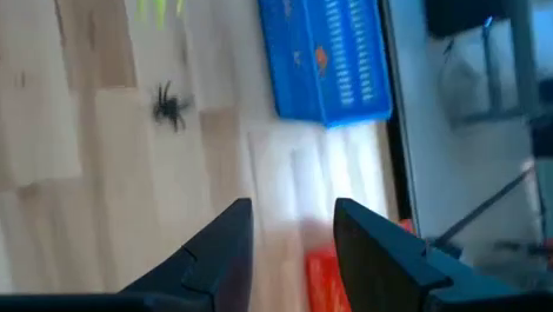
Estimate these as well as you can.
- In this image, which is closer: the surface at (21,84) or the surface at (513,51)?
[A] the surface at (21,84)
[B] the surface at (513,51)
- [A] the surface at (21,84)
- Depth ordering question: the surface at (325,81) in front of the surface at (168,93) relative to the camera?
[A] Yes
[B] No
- [B] No
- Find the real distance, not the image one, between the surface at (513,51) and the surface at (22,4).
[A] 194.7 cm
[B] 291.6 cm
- [B] 291.6 cm
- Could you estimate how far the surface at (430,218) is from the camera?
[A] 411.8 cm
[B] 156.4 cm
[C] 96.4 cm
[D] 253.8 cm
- [D] 253.8 cm
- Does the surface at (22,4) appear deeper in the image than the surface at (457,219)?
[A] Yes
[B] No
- [B] No
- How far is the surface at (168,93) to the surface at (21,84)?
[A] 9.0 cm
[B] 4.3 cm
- [A] 9.0 cm
